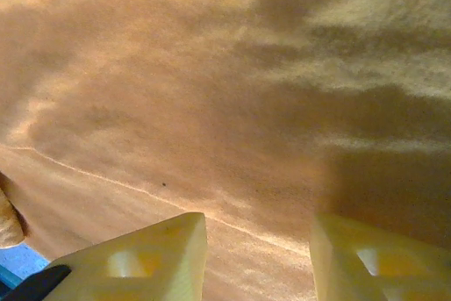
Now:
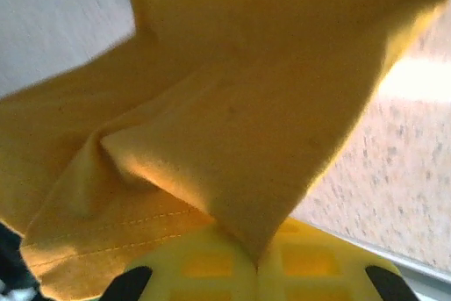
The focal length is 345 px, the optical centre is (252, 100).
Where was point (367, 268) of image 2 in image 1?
on the gripper
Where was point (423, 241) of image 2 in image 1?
out of view
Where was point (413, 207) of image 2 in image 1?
out of view
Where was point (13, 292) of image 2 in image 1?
out of view
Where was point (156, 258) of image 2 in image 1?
on the gripper
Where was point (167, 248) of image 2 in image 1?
on the gripper
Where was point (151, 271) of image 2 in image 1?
on the gripper
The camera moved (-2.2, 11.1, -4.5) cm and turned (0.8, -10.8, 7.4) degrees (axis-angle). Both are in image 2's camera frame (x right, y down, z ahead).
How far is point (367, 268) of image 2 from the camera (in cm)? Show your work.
Match in image 1: it moves with the camera, so can't triangulate
Depth by eye ≈ 6.1 cm
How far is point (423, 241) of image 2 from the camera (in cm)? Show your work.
Match in image 1: out of view, so can't triangulate
Depth by eye ≈ 23.6 cm
